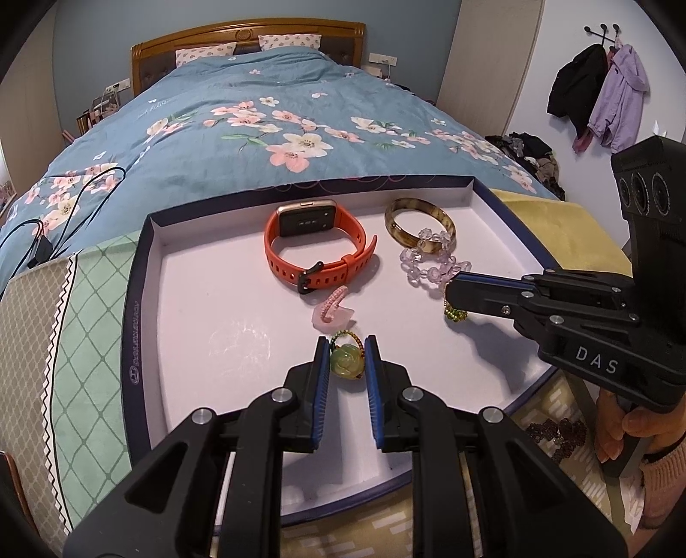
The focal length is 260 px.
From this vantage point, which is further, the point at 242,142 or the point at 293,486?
the point at 242,142

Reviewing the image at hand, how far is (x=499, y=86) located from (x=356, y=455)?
7.514 ft

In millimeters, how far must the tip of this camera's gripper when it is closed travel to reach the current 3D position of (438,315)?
67

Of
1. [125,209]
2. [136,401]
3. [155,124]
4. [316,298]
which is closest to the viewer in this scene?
[136,401]

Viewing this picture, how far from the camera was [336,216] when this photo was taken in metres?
0.185

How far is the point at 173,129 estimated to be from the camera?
42.2cm

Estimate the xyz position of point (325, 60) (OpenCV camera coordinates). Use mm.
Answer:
(-131, -1392, 1277)

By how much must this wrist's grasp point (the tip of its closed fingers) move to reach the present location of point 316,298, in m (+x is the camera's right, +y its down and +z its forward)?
(-0.017, -0.022, 0.026)

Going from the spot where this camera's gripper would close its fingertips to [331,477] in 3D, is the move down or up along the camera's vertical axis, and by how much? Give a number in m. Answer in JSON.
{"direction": "down", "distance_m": 0.057}

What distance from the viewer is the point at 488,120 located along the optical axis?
1.589 meters

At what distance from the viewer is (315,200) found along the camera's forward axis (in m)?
0.193

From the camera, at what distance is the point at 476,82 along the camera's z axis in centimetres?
153.8

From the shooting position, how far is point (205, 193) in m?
0.316

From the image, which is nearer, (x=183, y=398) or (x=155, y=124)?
(x=183, y=398)

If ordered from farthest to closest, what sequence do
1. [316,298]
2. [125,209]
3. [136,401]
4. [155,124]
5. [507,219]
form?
1. [155,124]
2. [125,209]
3. [507,219]
4. [316,298]
5. [136,401]

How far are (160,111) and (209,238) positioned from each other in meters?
0.780

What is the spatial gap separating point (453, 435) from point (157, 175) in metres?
0.451

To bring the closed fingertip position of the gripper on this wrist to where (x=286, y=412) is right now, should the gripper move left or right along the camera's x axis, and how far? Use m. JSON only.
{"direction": "left", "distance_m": 0.018}

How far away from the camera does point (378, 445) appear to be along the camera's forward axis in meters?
0.068

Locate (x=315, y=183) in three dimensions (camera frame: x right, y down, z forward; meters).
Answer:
(-0.022, -0.069, 0.187)

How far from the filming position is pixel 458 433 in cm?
6.4

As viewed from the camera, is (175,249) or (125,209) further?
(125,209)

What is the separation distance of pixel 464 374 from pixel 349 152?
42.4cm

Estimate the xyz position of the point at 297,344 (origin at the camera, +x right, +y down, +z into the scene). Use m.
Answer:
(-0.026, 0.036, 0.137)

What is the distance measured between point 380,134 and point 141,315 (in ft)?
2.210

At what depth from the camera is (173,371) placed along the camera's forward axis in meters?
0.114

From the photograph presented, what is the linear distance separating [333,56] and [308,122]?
1.532m
